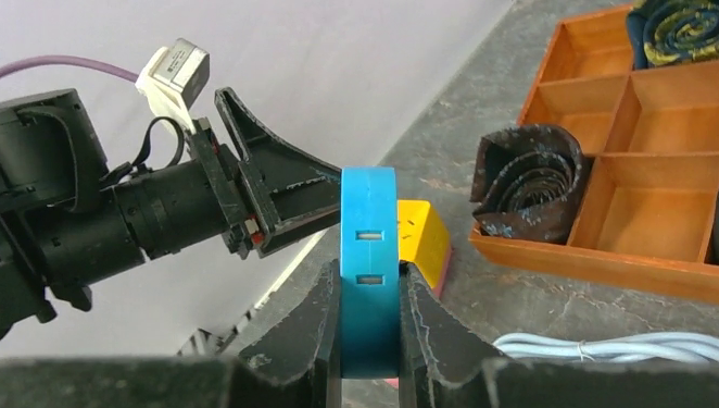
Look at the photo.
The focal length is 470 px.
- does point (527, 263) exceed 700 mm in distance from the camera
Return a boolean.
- False
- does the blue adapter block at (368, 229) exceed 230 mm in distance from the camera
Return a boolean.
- False
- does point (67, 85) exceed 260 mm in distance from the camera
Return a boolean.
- True
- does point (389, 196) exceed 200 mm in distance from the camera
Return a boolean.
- False
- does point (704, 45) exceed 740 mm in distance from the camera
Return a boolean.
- False
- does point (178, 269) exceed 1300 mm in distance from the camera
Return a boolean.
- False
